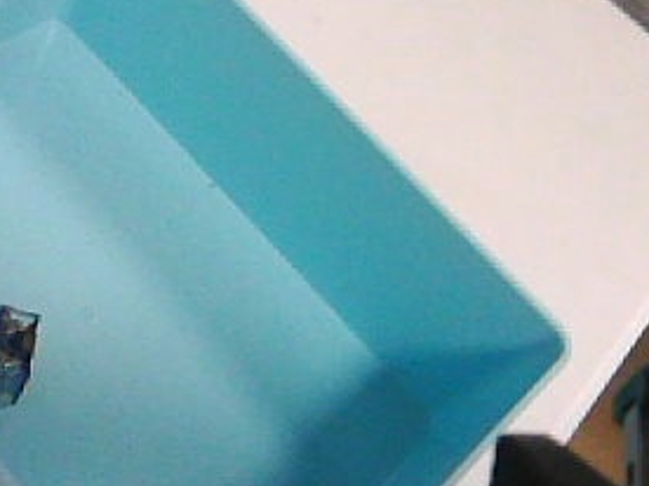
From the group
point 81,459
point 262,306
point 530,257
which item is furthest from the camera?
point 530,257

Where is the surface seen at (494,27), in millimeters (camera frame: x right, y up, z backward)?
(113, 144, -773)

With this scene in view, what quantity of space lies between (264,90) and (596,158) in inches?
11.02

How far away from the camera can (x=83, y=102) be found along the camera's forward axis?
58.6cm

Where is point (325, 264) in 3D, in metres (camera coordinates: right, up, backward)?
(0.000, -0.011, -0.585)

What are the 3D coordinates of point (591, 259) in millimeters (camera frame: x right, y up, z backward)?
(158, -9, -701)

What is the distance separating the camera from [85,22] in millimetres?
600

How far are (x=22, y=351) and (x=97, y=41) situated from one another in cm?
20.0

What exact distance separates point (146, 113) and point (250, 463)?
193 millimetres

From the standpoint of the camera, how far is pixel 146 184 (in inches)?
22.80

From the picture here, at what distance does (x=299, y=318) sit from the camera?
0.581 m

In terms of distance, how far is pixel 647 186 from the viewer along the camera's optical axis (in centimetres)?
75.8

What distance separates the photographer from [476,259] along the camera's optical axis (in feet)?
1.734

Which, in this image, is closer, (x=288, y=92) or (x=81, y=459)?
(x=81, y=459)

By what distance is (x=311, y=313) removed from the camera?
587mm

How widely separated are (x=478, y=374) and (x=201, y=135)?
0.184 meters

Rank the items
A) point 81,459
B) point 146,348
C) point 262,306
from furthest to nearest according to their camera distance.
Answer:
point 262,306 → point 146,348 → point 81,459

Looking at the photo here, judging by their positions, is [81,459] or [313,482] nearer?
[81,459]

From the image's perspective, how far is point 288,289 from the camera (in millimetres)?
587

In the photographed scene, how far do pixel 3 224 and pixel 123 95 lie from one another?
4.22 inches

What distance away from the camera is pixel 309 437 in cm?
55.1

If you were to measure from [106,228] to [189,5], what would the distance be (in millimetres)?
117
